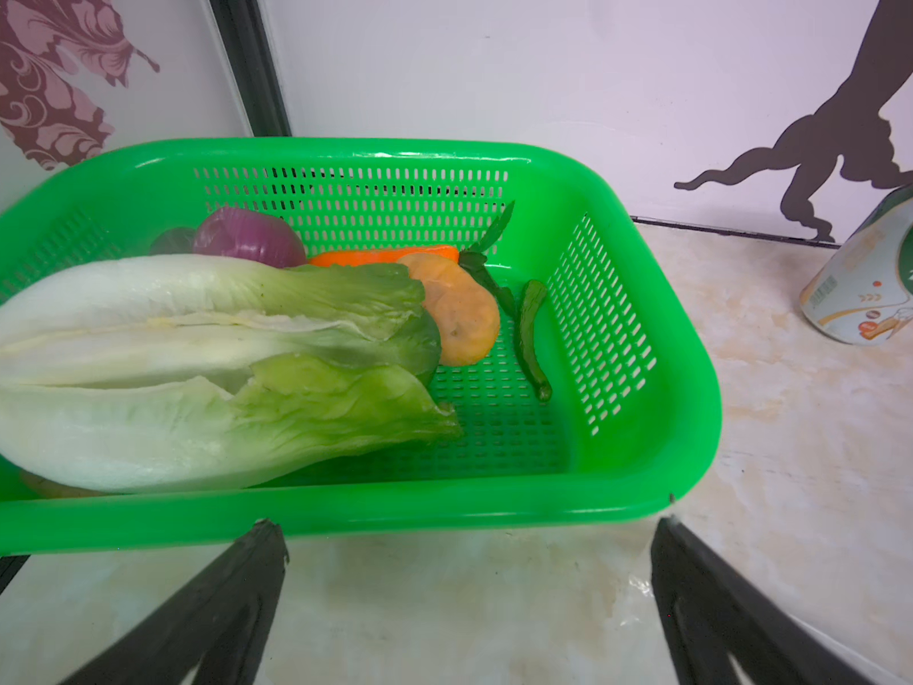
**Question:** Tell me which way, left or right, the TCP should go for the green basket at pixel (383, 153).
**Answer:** left

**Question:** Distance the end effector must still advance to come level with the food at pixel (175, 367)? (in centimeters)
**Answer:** 6.0 cm

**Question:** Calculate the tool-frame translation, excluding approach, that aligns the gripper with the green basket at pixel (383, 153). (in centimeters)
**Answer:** left 5.9 cm and up 6.6 cm

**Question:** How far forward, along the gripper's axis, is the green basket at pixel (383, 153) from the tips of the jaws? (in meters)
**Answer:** 0.265 m

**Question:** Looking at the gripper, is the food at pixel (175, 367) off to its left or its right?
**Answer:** left

